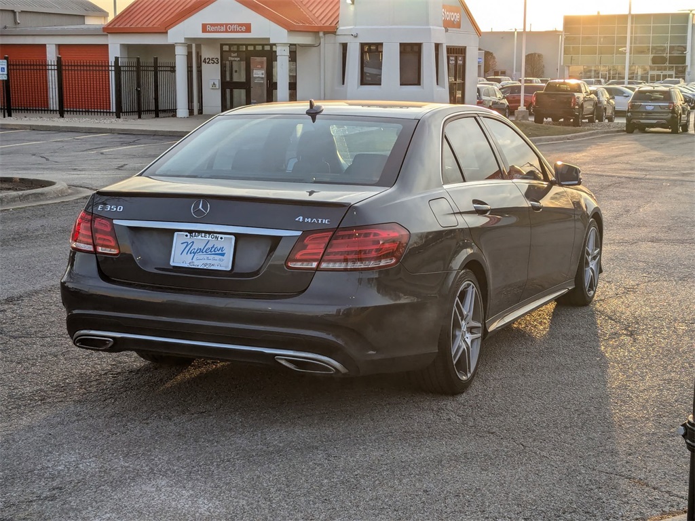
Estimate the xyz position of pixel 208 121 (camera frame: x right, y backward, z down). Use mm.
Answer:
(-875, -6289, -871)

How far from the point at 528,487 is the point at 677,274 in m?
5.34

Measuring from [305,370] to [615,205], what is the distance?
1049cm

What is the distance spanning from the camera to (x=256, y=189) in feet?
15.8

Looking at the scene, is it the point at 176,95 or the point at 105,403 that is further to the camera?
the point at 176,95

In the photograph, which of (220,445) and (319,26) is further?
(319,26)

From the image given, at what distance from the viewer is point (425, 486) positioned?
4.07m

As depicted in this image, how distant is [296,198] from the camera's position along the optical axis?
4.65 meters

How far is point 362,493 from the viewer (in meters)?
3.99

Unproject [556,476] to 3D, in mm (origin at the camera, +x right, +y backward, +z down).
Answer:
(880, -4215, 909)

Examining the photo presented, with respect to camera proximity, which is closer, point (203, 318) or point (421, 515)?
point (421, 515)

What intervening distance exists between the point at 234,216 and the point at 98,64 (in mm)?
37607

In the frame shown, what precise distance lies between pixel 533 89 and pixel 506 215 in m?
45.5

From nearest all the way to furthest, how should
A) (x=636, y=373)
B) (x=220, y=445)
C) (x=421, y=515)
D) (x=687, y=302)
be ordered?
(x=421, y=515)
(x=220, y=445)
(x=636, y=373)
(x=687, y=302)

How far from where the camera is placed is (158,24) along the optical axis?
127 feet

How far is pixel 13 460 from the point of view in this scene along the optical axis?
4305 mm

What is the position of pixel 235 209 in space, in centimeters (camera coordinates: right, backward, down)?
(-52, -462, -23)

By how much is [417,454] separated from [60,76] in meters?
33.7

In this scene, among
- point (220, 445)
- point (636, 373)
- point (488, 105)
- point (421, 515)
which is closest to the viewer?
point (421, 515)

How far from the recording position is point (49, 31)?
42.2 meters

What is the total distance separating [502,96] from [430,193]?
4392 centimetres

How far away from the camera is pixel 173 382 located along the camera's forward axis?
5.50 metres

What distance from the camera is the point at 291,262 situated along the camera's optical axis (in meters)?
4.53
